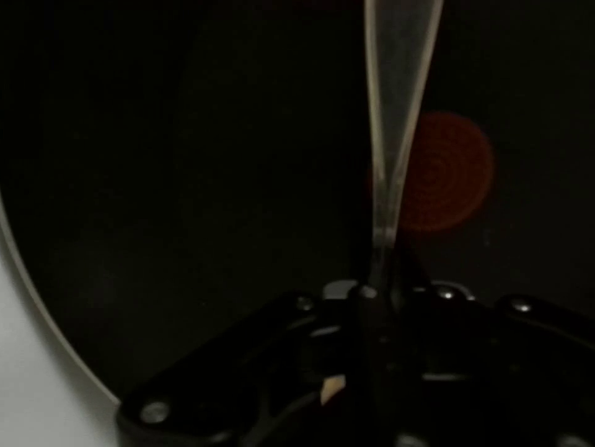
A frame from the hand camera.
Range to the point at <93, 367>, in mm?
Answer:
158
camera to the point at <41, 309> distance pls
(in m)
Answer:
0.148
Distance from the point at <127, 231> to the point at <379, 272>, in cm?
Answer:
8.8
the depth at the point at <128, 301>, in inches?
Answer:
6.5
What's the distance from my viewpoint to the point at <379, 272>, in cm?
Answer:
14.7
